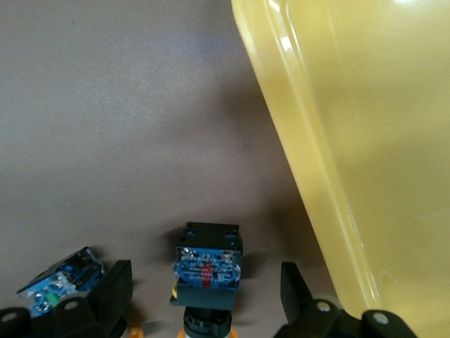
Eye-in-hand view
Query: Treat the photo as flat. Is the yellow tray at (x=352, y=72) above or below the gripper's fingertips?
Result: Above
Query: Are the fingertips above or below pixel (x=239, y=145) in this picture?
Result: Below
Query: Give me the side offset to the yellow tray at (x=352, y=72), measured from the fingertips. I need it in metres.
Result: Right 0.075 metres
